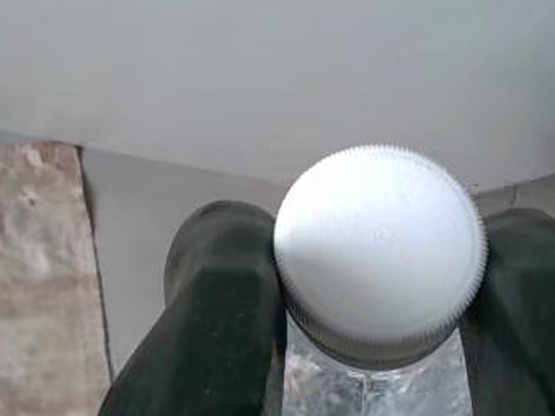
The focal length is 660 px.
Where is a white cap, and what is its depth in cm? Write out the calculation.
Position in the image: (377, 229)
Opposite edges: (301, 176), (452, 327)
Size in the image = sqrt((452 - 301)^2 + (327 - 176)^2) = 214 px
Real size ≈ 2.8 cm
Distance from the camera = focal length * real size / size in the image = 660 * 2.8 / 214 = 8.6 cm
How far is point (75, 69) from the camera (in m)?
0.450
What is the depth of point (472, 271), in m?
0.079
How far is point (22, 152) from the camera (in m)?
0.650
